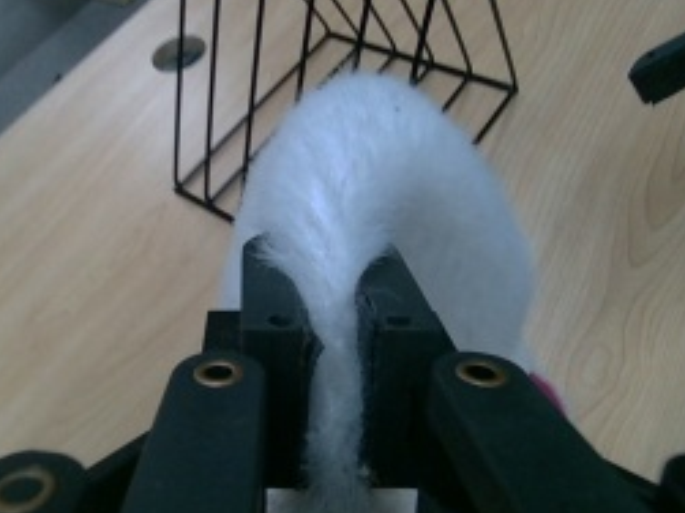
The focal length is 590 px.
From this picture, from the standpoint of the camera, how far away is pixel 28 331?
1.162 ft

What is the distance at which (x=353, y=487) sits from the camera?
0.087 metres

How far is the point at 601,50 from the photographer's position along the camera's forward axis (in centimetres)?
44.3

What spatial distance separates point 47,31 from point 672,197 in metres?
1.669

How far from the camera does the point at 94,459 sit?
0.306 meters

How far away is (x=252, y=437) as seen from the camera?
0.060m

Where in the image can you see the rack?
(317, 42)

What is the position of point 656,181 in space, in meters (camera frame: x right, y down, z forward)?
(0.181, -0.044, 0.376)

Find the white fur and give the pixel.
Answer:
[386,192]

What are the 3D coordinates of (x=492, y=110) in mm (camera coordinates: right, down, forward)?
(100, -100, 420)

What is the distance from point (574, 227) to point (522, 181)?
4.3cm

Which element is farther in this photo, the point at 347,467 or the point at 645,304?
the point at 645,304

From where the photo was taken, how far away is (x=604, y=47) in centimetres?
44.4

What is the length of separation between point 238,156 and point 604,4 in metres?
0.296

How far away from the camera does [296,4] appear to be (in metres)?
0.515

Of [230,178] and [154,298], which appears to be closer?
[154,298]

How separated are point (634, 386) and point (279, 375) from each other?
278 mm

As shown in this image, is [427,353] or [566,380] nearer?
[427,353]

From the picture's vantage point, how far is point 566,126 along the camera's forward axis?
0.406 m
